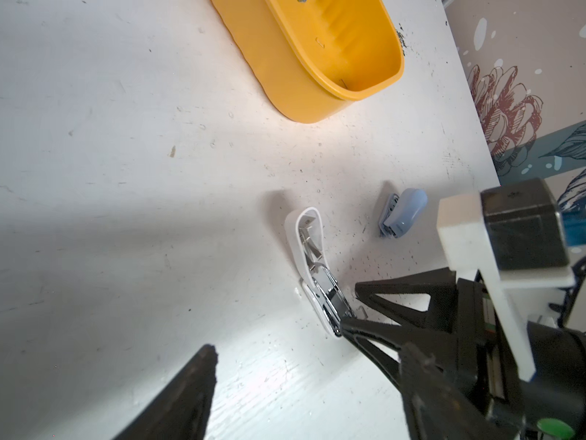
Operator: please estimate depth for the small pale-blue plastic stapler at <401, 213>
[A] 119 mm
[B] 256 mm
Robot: [B]
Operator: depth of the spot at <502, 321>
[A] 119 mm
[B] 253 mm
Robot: [A]
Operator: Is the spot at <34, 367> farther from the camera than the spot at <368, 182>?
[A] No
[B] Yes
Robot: [A]
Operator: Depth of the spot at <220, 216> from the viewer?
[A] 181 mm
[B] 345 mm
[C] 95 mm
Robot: [A]
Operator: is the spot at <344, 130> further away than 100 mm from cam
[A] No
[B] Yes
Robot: [B]
